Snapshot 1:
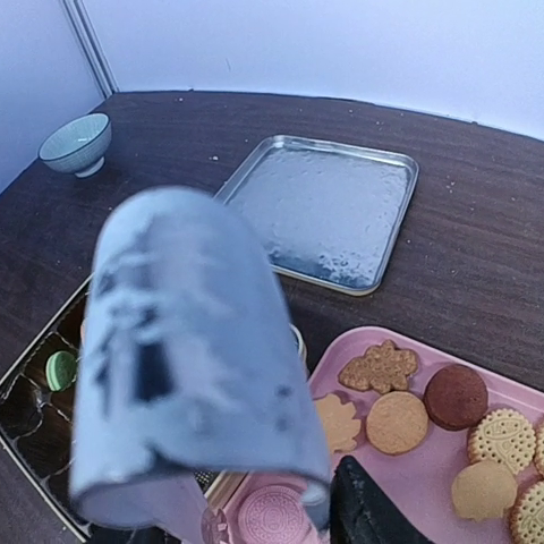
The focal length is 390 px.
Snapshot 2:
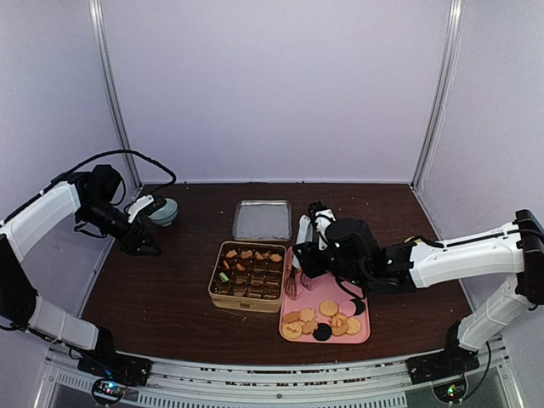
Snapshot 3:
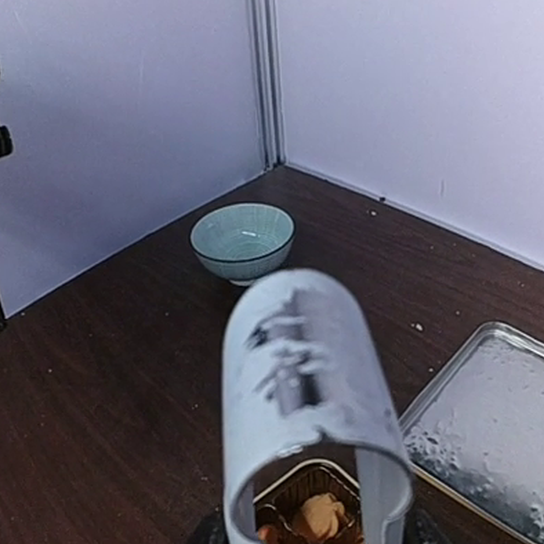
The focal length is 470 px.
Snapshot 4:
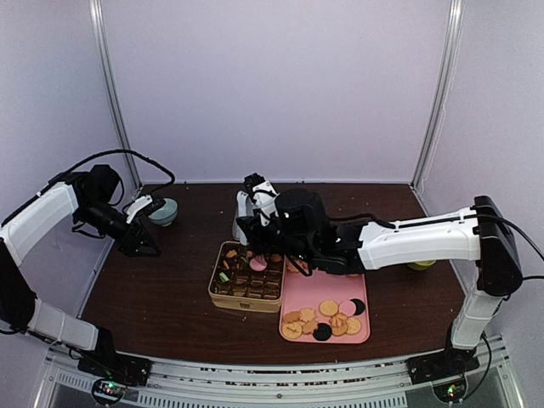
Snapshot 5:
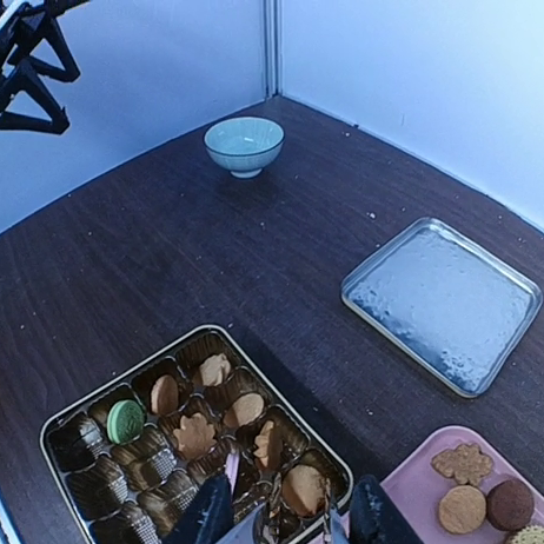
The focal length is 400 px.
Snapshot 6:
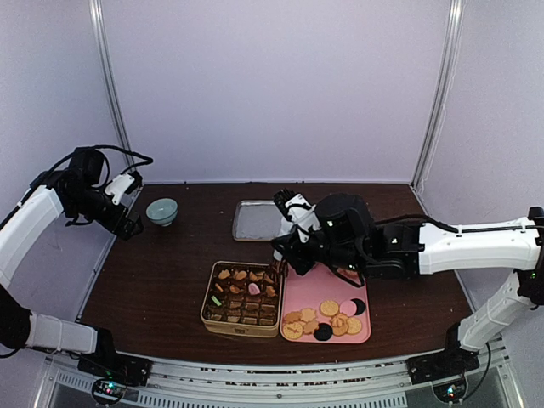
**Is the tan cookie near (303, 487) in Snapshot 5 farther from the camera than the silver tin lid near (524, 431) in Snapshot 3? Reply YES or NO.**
NO

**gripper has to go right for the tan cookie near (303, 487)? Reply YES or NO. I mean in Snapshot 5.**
YES

